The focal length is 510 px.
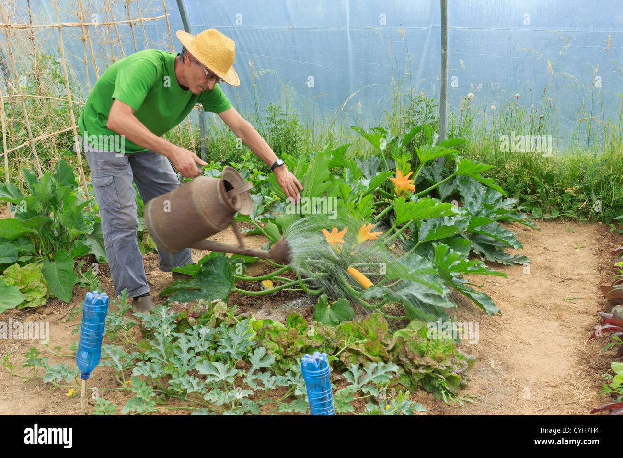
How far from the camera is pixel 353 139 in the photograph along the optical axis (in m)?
5.44

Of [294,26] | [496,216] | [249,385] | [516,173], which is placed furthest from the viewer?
[294,26]

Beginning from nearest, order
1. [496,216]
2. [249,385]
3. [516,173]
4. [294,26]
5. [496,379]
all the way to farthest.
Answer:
[249,385]
[496,379]
[496,216]
[516,173]
[294,26]

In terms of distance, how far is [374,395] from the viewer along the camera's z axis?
2.23 meters

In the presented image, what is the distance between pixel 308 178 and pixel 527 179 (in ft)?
8.39

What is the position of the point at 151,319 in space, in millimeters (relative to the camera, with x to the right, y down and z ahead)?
(-765, 434, 2414)

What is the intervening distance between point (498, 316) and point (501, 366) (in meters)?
0.58

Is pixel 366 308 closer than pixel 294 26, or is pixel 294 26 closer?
pixel 366 308

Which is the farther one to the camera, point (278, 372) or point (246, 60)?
point (246, 60)

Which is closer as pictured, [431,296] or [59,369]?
[59,369]

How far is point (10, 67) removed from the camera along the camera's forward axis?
14.0 ft

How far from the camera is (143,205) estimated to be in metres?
3.65

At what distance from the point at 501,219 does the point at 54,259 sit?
3.44 m

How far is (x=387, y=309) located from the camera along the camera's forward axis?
310 centimetres

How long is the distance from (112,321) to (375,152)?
3.20 m

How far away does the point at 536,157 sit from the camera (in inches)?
186

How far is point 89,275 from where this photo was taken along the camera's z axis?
334 cm

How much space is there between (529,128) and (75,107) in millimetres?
4727

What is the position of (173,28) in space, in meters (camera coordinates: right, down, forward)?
(-1.59, -2.30, 5.82)

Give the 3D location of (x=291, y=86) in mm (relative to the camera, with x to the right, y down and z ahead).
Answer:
(-234, -1636, 5801)

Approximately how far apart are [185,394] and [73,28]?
5.22 metres

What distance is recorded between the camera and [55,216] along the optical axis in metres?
3.35

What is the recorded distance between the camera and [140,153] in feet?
9.92
